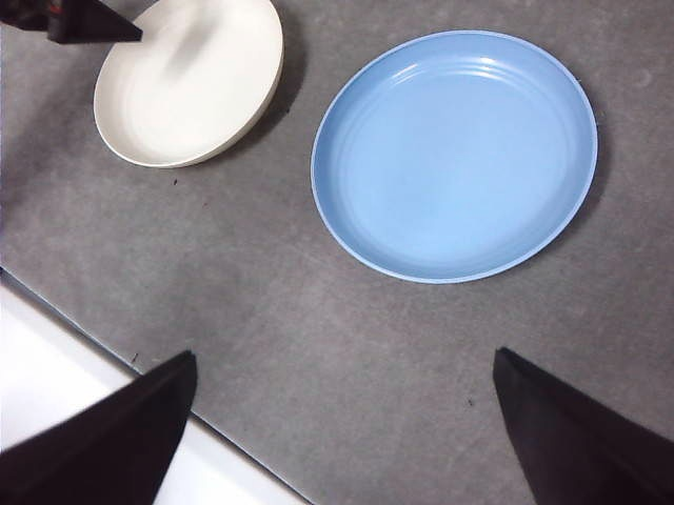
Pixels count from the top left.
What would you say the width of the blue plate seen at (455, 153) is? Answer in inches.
7.8 in
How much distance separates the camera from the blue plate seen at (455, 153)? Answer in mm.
359 mm
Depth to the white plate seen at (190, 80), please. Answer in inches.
18.1 in
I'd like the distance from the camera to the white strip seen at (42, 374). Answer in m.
0.409 m
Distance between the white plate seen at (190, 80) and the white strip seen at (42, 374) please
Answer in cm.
29.6 cm
